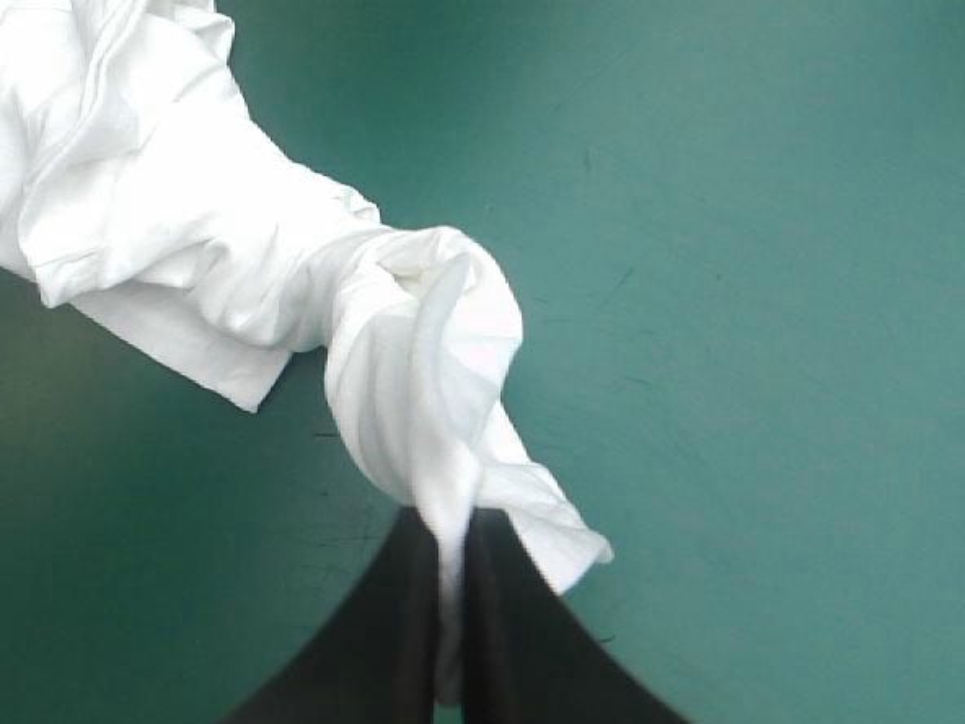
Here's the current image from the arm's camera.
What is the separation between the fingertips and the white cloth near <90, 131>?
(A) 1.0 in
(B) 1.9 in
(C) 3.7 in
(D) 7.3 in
(D) 7.3 in
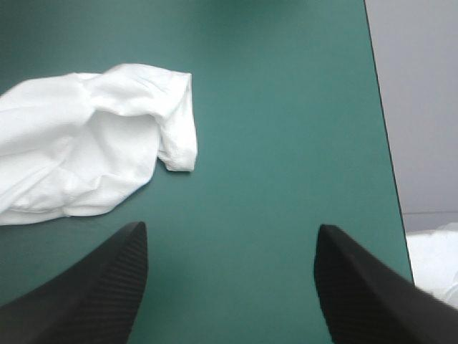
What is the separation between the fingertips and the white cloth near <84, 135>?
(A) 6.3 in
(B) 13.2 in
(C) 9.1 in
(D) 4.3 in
(C) 9.1 in
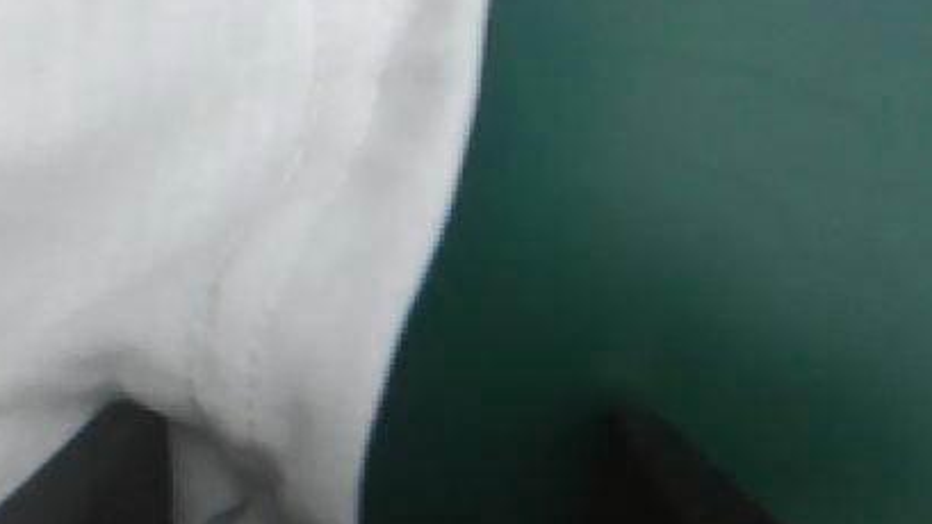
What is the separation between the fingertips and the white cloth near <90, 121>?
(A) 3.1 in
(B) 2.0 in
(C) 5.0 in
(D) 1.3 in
(B) 2.0 in
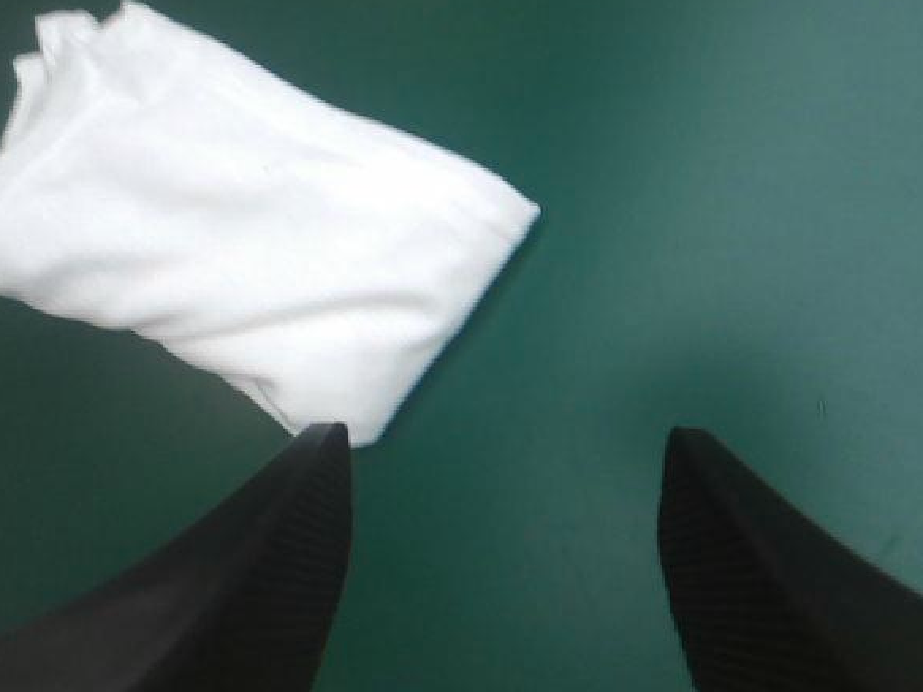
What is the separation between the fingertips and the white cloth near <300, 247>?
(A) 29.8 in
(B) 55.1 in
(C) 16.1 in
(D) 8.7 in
(D) 8.7 in
